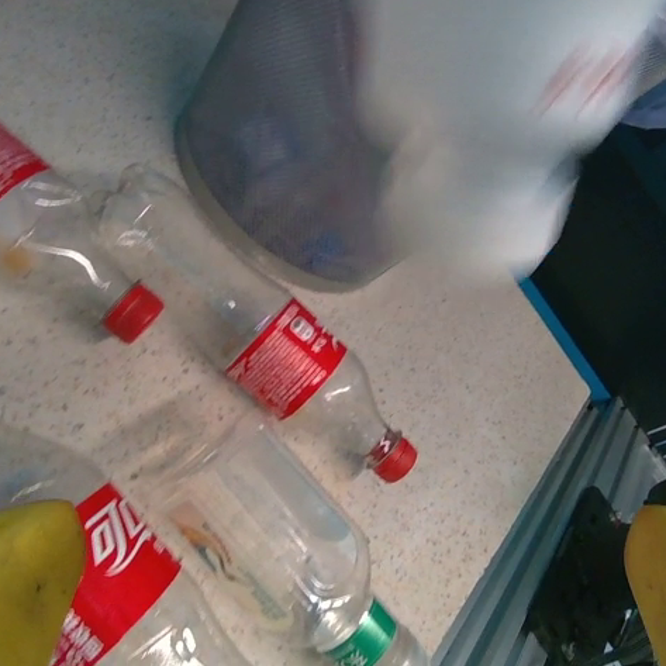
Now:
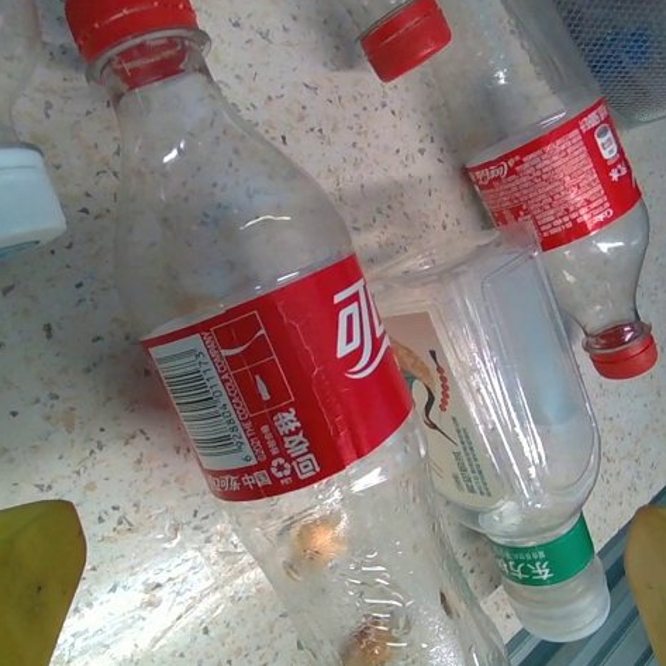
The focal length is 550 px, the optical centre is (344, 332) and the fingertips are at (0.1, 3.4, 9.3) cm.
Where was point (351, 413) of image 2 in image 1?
[117, 599]
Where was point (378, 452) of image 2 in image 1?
[149, 621]
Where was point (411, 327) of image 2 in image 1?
[186, 512]
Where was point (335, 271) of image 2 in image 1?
[87, 504]
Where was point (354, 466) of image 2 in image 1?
[126, 638]
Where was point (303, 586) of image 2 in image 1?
out of view
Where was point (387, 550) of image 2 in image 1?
out of view
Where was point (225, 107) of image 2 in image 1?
out of view
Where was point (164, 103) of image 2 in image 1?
out of view
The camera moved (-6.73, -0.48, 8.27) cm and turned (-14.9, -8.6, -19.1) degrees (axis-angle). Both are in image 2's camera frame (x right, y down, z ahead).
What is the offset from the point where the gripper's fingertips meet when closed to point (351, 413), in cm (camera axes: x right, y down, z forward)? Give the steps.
Match in image 1: (117, 599)
Lens distortion: small
Corrected for the turn = (117, 599) rotated by (14.9, 8.6, 19.1) degrees = (176, 368)
Disparity in x = 176 - 351 = -175 px
Pixels from centre = 176 - 344 = -168 px
Depth = (focal length × move right - pixels from centre × move ahead) / disparity = (550 × (-6.73) - (-168) × 8.27) / (-175) = (-3701.5 - (-1389.36)) / (-175) = -2312.14 / (-175) = 13.2 cm
Right of the camera = (x - centre x) × depth / focal length = (351 - 344) × 13.2 / 550 = 0.2 cm
Down from the camera = (y - centre y) × depth / focal length = (413 - 332) × 13.2 / 550 = 1.9 cm
From the fingertips = (right, down, depth) - fingertips = (0.2, 1.9, 13.2) - (0.1, 3.4, 9.3) = (0.1, -1.5, 3.9) cm
Would the fingertips close on that exact spot? no
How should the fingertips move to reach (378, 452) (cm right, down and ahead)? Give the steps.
Match in image 1: (149, 621)
Lens distortion: small
Corrected for the turn = (149, 621) rotated by (14.9, 8.6, 19.1) degrees = (198, 396)
Disparity in x = 198 - 378 = -180 px
Pixels from centre = 198 - 344 = -146 px
Depth = (focal length × move right - pixels from centre × move ahead) / disparity = (550 × (-6.73) - (-146) × 8.27) / (-180) = (-3701.5 - (-1207.42)) / (-180) = -2494.08 / (-180) = 13.9 cm
Right of the camera = (x - centre x) × depth / focal length = (378 - 344) × 13.9 / 550 = 0.9 cm
Down from the camera = (y - centre y) × depth / focal length = (452 - 332) × 13.9 / 550 = 3.0 cm
From the fingertips = (right, down, depth) - fingertips = (0.9, 3.0, 13.9) - (0.1, 3.4, 9.3) = (0.8, -0.4, 4.6) cm
Would the fingertips close on that exact spot? no
